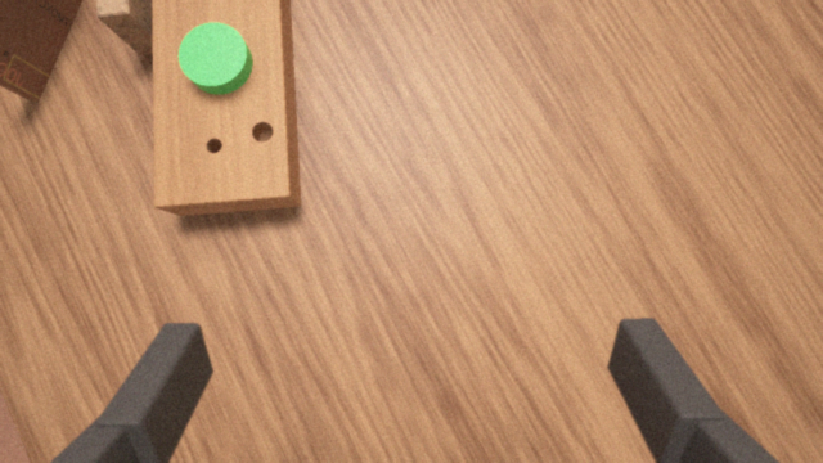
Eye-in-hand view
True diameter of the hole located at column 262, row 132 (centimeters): 1 cm
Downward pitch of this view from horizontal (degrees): 82°
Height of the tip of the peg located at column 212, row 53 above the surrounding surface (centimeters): 1 cm
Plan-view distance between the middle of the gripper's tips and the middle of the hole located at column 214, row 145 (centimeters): 12 cm
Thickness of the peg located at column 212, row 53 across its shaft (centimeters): 3 cm
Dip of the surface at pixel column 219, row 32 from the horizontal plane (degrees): 0°
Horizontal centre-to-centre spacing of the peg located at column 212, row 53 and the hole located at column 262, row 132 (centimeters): 4 cm
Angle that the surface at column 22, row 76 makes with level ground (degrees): 90°
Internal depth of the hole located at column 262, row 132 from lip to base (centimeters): 1 cm
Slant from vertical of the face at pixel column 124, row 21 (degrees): 1°
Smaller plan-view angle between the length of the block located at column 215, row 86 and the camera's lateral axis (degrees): 85°
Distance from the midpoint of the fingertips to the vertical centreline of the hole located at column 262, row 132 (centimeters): 11 cm
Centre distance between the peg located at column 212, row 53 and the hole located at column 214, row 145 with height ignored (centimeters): 4 cm
